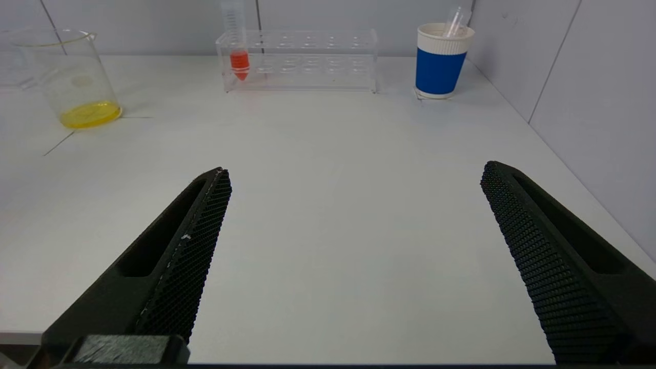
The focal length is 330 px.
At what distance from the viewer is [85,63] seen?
40.1 cm

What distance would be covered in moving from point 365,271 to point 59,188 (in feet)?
1.05

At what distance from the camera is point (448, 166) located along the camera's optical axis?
366 millimetres

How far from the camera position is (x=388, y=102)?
1.605 feet

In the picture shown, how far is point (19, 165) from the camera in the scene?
14.40 inches

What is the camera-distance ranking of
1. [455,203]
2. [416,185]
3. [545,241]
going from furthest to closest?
1. [416,185]
2. [455,203]
3. [545,241]

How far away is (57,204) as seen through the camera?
0.32 meters

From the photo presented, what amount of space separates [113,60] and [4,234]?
0.48m

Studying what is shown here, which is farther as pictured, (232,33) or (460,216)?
(232,33)

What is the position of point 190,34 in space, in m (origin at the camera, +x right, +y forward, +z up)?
(-0.273, 0.646, 0.302)

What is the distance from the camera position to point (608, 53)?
1.030 feet

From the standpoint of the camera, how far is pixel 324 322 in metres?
0.23

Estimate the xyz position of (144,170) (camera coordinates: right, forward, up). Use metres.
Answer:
(-0.202, 0.360, 0.020)

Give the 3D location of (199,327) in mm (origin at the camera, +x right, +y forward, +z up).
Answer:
(-88, 222, -93)

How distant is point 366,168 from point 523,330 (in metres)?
0.20

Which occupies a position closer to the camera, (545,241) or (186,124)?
(545,241)

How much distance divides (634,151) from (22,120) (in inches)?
27.49

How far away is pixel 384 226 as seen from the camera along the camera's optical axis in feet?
0.97

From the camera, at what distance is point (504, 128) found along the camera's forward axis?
1.424 feet

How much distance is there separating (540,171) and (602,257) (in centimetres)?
32.8

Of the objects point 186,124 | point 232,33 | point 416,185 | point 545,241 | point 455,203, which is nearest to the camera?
point 545,241

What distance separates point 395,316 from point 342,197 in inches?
5.14

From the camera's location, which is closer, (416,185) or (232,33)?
(416,185)
